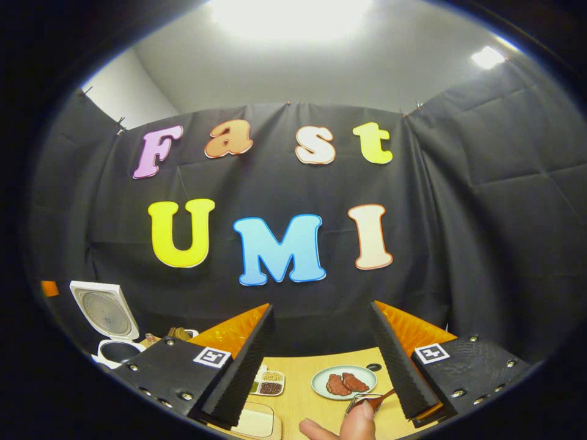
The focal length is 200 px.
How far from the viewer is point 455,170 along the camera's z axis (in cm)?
56.9

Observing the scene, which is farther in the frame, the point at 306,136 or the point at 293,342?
the point at 306,136

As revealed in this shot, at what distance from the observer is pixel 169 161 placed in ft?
2.392

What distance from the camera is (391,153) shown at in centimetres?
82.5

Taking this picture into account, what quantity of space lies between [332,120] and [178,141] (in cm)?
76.9

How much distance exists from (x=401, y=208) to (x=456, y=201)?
25.4cm

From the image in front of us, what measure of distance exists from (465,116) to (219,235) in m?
1.160

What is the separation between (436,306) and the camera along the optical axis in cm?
59.3

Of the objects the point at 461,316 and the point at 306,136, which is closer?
the point at 461,316

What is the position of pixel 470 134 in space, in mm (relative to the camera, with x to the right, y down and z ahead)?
(677, -401, 457)

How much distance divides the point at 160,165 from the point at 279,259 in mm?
724

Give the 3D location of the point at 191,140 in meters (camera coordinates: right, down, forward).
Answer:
(-0.495, -0.420, 0.762)

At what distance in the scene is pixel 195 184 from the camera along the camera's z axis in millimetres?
725

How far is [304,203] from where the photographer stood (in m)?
0.759

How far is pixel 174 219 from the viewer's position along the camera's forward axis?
688mm

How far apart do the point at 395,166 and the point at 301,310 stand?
83.8 centimetres

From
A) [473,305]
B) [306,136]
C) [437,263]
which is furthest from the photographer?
[306,136]

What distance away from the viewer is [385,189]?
30.86 inches

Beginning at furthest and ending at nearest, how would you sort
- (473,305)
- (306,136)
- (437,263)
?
(306,136) > (437,263) > (473,305)

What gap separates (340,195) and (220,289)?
63.7 cm

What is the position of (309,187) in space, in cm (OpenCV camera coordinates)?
(6.3, -14.5, 77.3)

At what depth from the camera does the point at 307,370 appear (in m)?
0.487
